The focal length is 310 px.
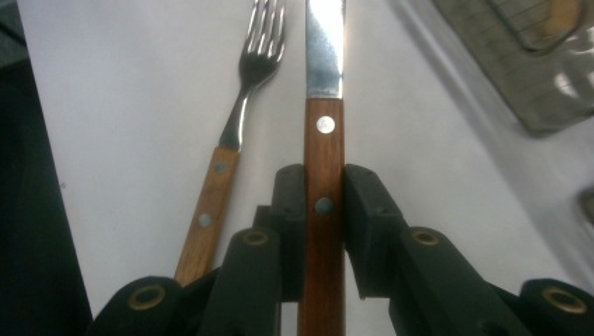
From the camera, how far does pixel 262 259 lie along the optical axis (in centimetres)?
6.1

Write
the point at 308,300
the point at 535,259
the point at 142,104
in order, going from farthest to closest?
the point at 142,104, the point at 535,259, the point at 308,300

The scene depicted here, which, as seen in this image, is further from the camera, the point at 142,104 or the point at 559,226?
the point at 142,104

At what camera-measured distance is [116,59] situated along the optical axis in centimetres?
18.6

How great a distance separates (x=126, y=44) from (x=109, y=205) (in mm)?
101

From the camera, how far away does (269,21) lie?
18.9 centimetres

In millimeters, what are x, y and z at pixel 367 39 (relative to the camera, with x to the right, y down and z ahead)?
(43, -77, 182)

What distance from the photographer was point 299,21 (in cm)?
18.8

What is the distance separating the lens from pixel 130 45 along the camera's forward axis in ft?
0.617

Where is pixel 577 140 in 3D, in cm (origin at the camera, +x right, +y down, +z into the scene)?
(15.0, -1.5, 16.1)

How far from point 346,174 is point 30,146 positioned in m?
0.189

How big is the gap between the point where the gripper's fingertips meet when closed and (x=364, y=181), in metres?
0.029

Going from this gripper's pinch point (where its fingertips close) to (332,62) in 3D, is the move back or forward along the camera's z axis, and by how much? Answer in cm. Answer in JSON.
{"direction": "back", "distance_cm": 1.9}

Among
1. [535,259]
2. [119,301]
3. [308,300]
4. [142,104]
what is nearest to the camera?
[119,301]

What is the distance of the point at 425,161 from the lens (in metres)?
0.162

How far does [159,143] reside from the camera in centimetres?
17.1

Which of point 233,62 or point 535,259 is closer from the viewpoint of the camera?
point 535,259

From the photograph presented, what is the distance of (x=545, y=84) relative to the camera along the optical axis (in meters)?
0.139

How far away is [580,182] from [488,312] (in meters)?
0.160

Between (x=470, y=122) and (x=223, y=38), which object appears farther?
(x=223, y=38)

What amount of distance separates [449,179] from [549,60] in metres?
0.067

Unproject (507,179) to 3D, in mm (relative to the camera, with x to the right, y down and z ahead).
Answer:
(110, 6, 158)

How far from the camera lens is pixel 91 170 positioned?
0.169 m

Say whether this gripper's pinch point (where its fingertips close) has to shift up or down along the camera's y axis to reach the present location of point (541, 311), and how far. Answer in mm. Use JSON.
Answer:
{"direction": "down", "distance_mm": 18}

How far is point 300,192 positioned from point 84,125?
0.159 metres

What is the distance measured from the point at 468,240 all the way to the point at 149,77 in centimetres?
19.9

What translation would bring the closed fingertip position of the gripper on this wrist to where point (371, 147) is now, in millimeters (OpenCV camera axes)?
(32, -18, 53)
